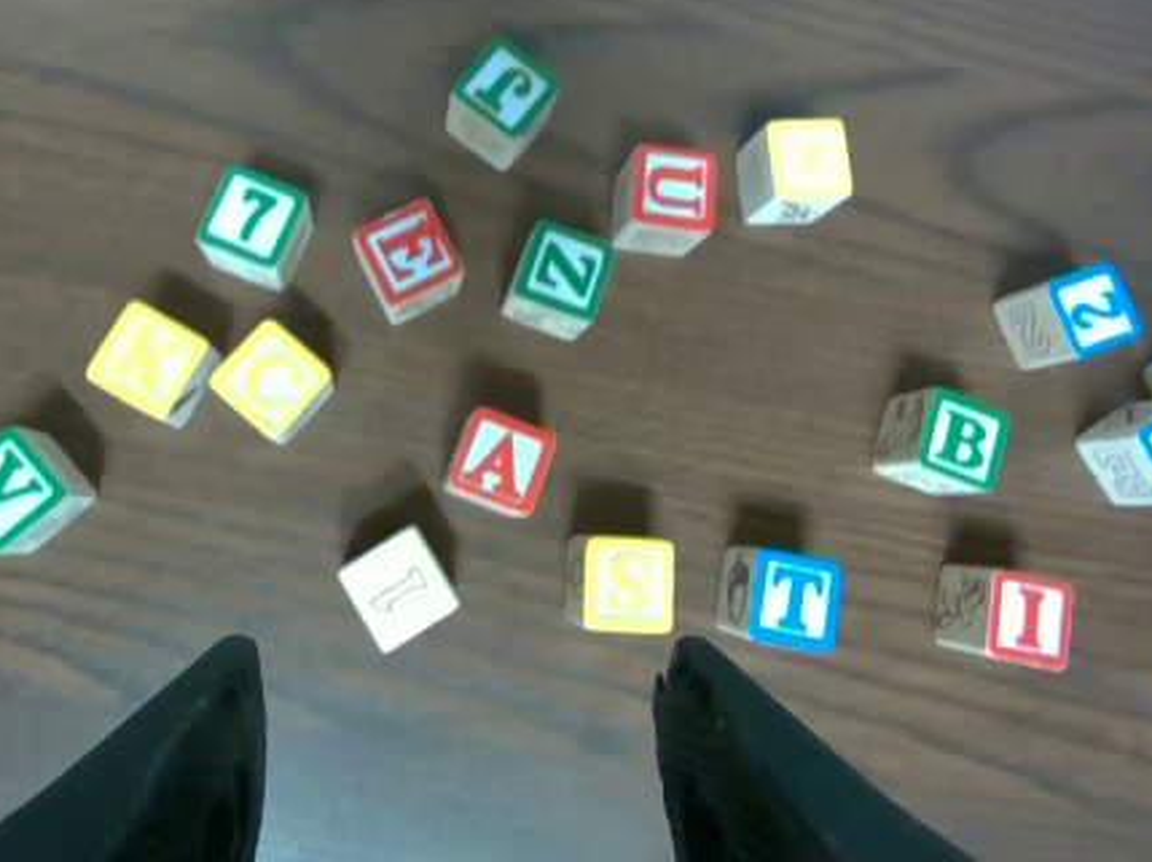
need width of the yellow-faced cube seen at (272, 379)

0.034 m

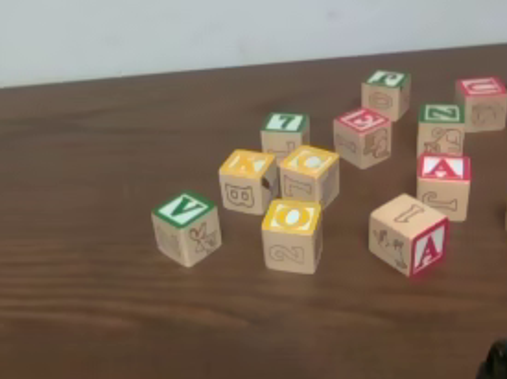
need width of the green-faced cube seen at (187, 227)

0.042 m

